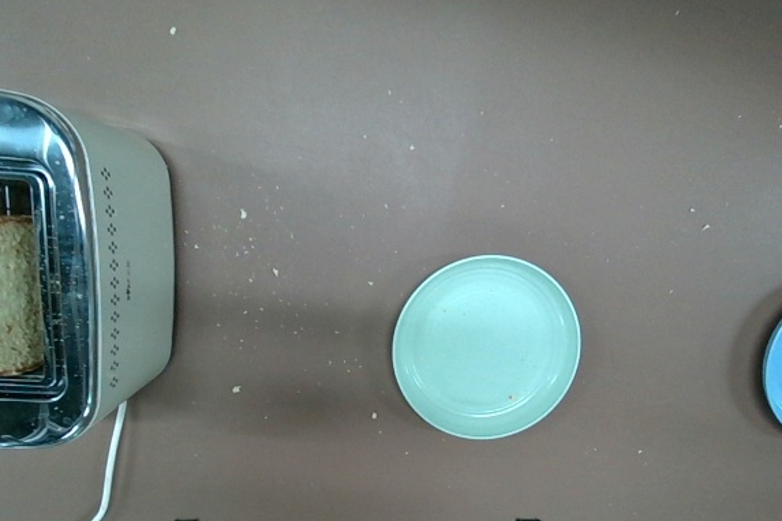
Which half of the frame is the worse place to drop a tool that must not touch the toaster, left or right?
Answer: left
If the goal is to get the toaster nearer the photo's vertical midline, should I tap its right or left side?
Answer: left
